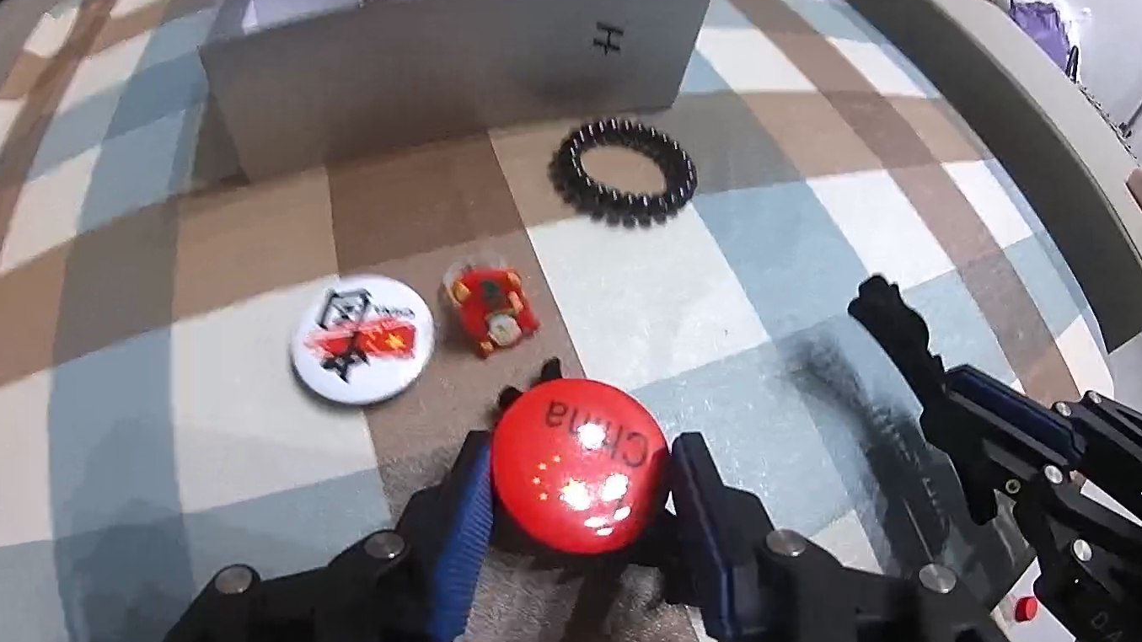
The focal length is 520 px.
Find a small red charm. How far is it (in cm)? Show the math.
Pixel: (497, 317)
Edges: (460, 320), (522, 293)
Size in pixels = sqrt((522 - 460)**2 + (320 - 293)**2) = 68 px
True size ~ 1.8 cm
Depth = focal length * true size / size in pixels = 520 * 1.8 / 68 = 13.8 cm
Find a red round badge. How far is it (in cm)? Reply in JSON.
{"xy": [576, 453], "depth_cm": 11.6}
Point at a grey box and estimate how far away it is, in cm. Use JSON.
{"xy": [371, 39], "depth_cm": 13.6}
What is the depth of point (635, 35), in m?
0.17
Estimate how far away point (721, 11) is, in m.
0.29
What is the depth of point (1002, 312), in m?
0.20
